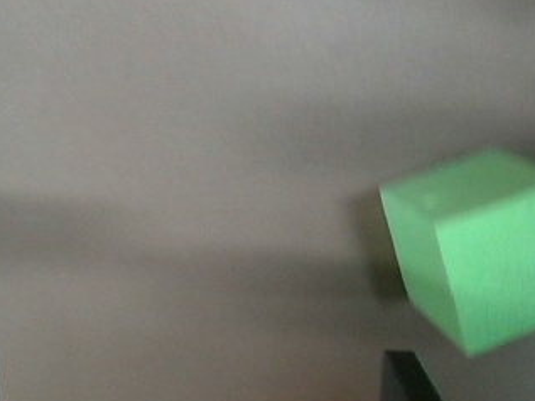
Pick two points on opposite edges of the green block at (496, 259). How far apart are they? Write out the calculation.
True size ≈ 8.1 cm
Opposite edges: (462, 160), (522, 334)
Size in pixels = √((522 - 462)² + (334 - 160)²) = 184 px
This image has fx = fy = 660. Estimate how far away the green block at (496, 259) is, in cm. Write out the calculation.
Distance from the camera = focal length × true size / size in pixels = 660 × 8.1 / 184 = 29.1 cm
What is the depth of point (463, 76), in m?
0.312
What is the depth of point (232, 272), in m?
0.310
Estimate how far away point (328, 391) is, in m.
0.327
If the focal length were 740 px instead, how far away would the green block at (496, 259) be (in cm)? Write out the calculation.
Distance from the camera = focal length × true size / size in pixels = 740 × 8.1 / 184 = 32.6 cm
